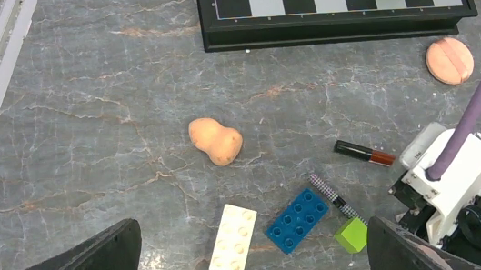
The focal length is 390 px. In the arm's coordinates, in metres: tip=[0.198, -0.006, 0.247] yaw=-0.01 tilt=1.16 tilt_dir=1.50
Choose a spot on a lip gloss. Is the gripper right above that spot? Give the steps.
Lip gloss: at (354, 150)
Where the gripper would land: (223, 263)
Error right in the image ≈ 0.136 m
Error up in the image ≈ 0.117 m
Image right, in the arm's axes = (cos(yaw), sin(yaw)) = (cos(-0.01), sin(-0.01)) = (1.000, -0.010)
Image up, in the arm's axes = (-sin(yaw), cos(yaw)) = (0.010, 1.000)
Move = error right · image right + error up · image up = 0.136 · (1.000, -0.010) + 0.117 · (0.010, 1.000) = (0.137, 0.116) m
New position = tip + move = (0.198, -0.006) + (0.137, 0.116) = (0.335, 0.110) m
Distance to move = √(0.137² + 0.116²) = 0.180 m
Lined up (within 0.02 m)? 0.180 ≥ 0.02, so no
